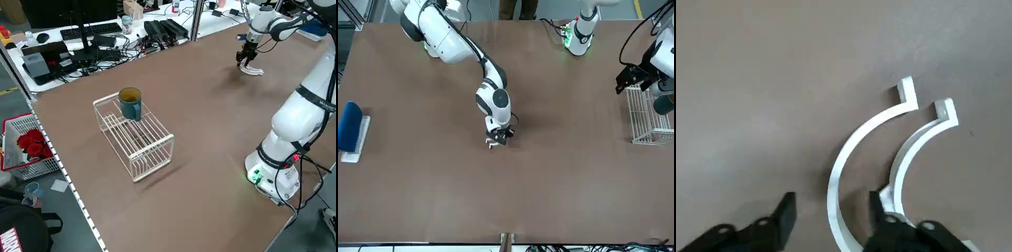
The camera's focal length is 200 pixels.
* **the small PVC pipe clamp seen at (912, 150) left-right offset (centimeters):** right 6
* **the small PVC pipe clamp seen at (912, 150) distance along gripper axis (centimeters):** 1
